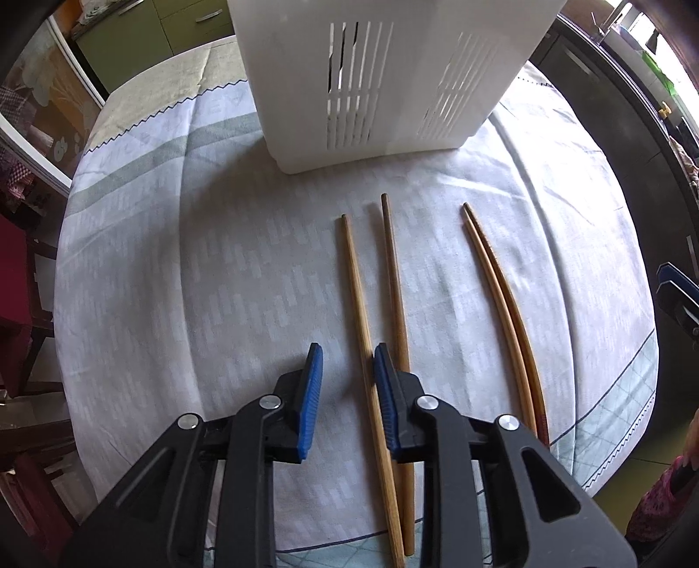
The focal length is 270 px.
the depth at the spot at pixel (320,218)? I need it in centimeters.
14.4

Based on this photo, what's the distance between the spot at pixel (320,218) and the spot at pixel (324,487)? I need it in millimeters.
149

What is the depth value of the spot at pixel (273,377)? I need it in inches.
5.0

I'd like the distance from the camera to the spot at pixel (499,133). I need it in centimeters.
17.1

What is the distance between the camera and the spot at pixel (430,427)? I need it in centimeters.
7.0

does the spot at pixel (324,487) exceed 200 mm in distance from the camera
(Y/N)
N

